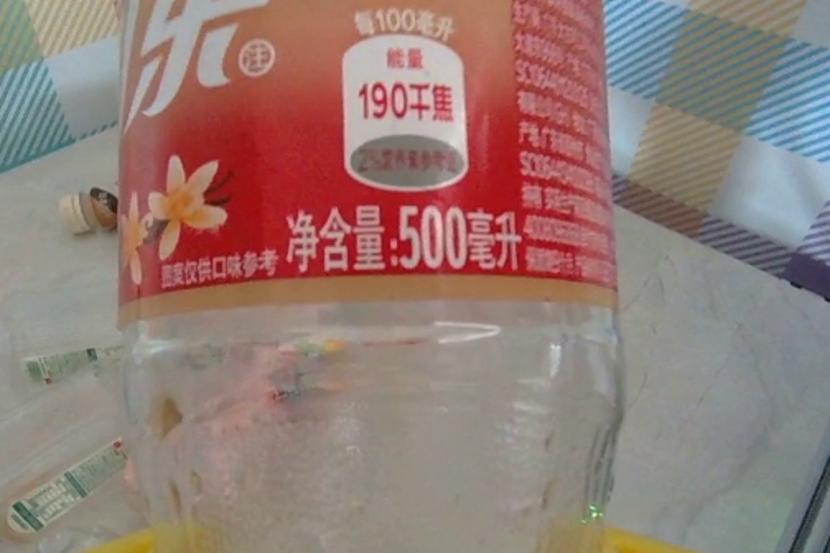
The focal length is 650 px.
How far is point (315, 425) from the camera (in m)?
0.060
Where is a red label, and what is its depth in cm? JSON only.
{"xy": [366, 109], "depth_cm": 6.1}
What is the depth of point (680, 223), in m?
0.673
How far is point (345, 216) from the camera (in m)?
0.060
